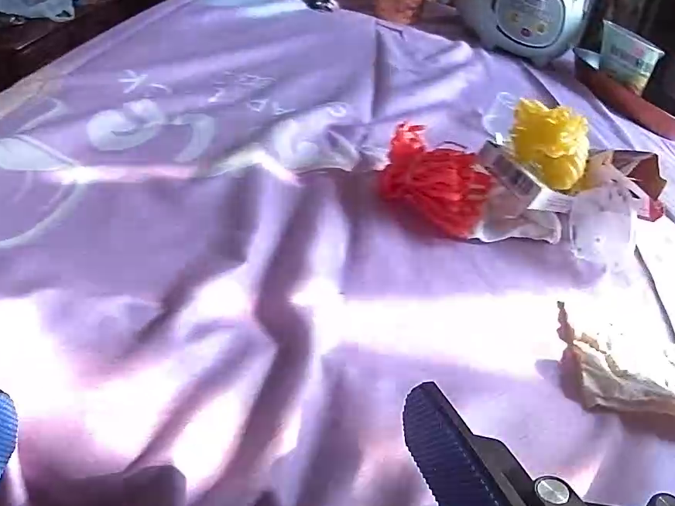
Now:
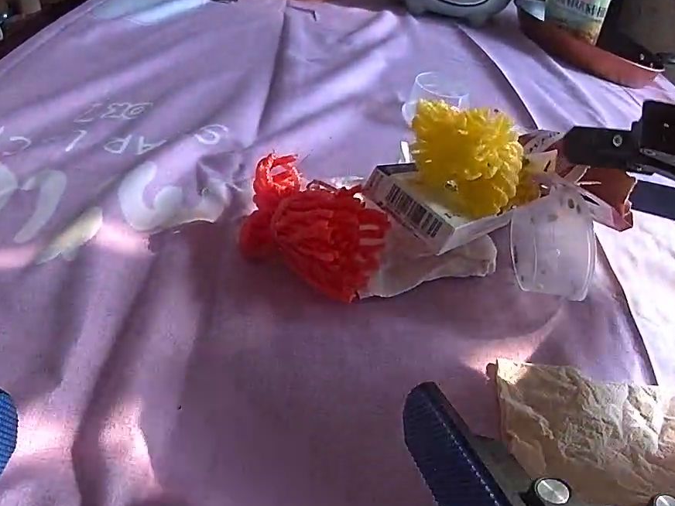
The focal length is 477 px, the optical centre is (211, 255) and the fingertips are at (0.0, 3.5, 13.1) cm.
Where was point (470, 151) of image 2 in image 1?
[557, 135]
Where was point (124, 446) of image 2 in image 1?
[311, 308]
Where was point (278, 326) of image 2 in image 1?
[409, 249]
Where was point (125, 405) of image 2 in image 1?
[304, 282]
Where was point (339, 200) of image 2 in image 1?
[462, 158]
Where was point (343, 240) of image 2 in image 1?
[462, 189]
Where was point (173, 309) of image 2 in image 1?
[330, 225]
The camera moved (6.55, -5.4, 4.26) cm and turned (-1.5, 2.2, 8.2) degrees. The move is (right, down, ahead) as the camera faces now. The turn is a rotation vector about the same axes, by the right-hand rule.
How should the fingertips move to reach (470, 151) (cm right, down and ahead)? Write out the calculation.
In image 1: (557, 135)
Lens distortion: too large to triangulate
Depth by eye ≈ 16.1 cm
Right of the camera ≈ 10.0 cm
Down from the camera ≈ -4.0 cm
From the fingertips = (right, down, depth) - fingertips = (10.0, -4.0, 16.1) - (0.0, 3.5, 13.1) = (10.0, -7.5, 3.0) cm
If I closed now, would that point be between the fingertips? no
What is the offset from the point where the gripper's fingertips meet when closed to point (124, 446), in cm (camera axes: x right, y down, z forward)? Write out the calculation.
In image 1: (311, 308)
Lens distortion: significant, but it mostly cancels in the depth
With the camera's turn undone = (311, 308) rotated by (1.5, -2.2, -8.2) degrees = (297, 282)
Disparity in x = 297 - 124 = 173 px
Pixels from centre = 297 - 211 = 86 px
Depth = (focal length × move right - pixels from centre × move ahead) / disparity = (477 × 6.55 - 86 × 4.26) / 173 = (3124.35 - 366.36) / 173 = 2757.99 / 173 = 15.9 cm
Right of the camera ≈ -3.1 cm
Down from the camera ≈ 6.8 cm
From the fingertips = (right, down, depth) - fingertips = (-3.1, 6.8, 15.9) - (0.0, 3.5, 13.1) = (-3.1, 3.3, 2.8) cm
If I closed now, would that point be between the fingertips? no
